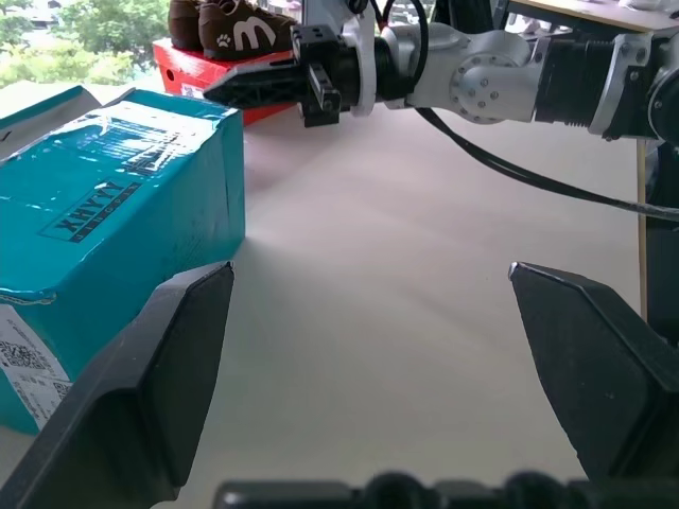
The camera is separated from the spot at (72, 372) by 17.2cm.
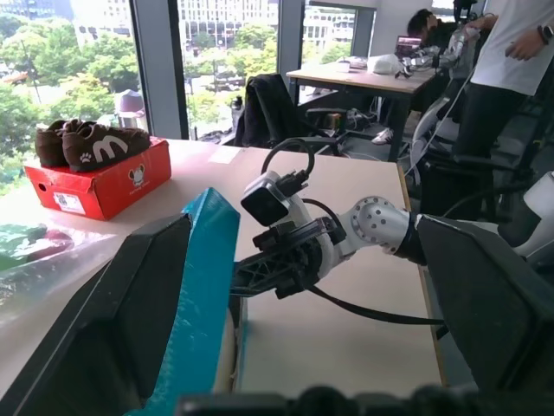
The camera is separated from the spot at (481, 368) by 7.3cm.
